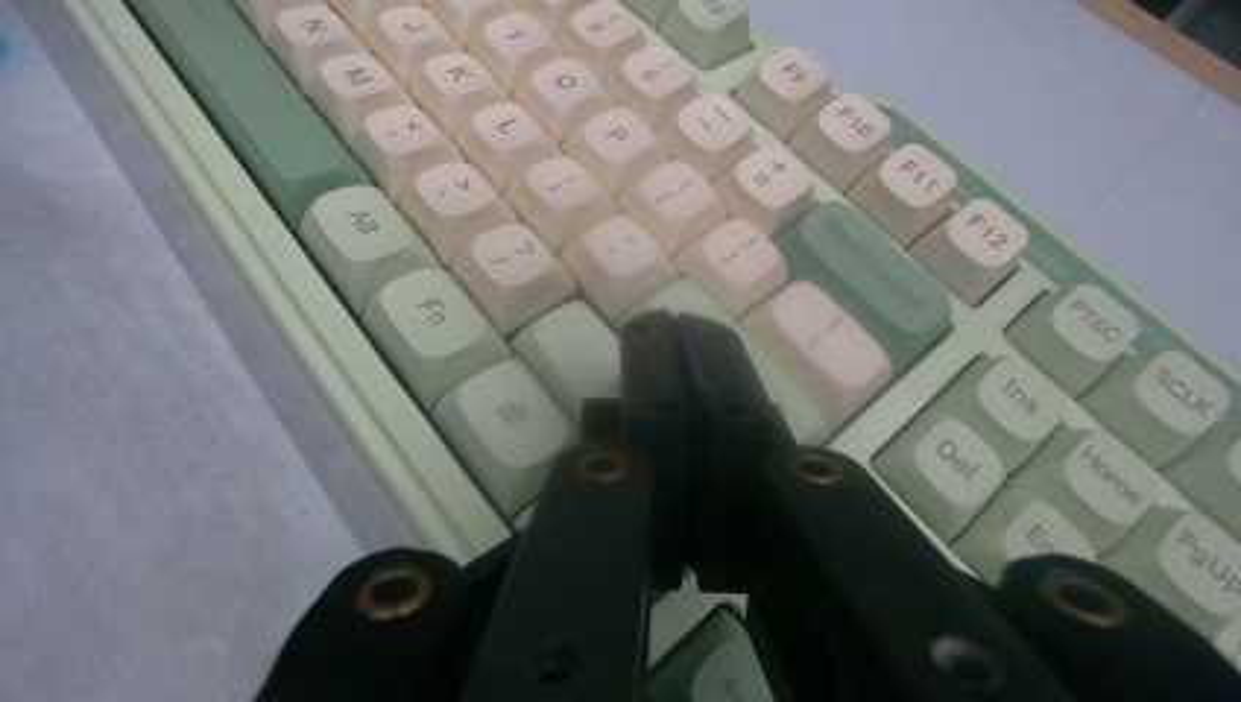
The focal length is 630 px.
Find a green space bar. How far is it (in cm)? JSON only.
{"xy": [282, 138], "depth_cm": 12.2}
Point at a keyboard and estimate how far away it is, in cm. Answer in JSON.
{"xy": [490, 174], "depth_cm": 12.9}
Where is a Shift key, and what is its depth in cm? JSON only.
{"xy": [841, 255], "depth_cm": 12.6}
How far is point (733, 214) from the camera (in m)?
0.134
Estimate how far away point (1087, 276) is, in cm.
14.0
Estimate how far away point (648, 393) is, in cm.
8.0
